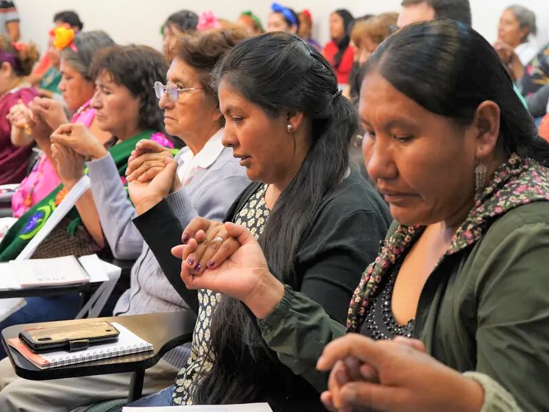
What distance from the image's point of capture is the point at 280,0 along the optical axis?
10226 mm

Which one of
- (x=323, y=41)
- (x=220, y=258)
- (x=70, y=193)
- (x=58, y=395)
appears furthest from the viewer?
(x=323, y=41)

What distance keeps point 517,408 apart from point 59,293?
5.06ft

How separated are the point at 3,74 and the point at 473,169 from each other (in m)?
3.78

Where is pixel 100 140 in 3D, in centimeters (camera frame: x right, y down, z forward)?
(-63, -24, 314)

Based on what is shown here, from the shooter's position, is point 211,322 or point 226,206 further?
point 226,206

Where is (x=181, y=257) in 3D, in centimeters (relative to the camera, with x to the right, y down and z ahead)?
(-15, 8, 141)

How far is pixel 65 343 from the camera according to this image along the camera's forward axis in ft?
5.84

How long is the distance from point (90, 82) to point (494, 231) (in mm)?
2771

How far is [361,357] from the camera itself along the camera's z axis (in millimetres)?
885

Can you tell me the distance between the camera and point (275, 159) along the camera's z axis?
172cm

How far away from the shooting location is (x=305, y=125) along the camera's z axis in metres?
1.74

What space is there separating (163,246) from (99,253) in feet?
2.93

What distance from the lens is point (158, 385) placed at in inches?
84.6

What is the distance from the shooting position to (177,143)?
2944mm

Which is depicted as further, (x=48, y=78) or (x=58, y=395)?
(x=48, y=78)

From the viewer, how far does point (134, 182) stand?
80.2 inches

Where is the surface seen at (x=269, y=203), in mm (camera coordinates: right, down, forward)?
(-11, -4, 1811)

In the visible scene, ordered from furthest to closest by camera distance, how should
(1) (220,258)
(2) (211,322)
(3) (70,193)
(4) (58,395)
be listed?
(3) (70,193)
(4) (58,395)
(2) (211,322)
(1) (220,258)

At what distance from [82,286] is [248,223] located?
644mm

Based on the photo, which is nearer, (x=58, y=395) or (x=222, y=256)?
(x=222, y=256)

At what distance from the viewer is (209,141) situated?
232cm

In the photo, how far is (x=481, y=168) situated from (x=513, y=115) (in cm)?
9
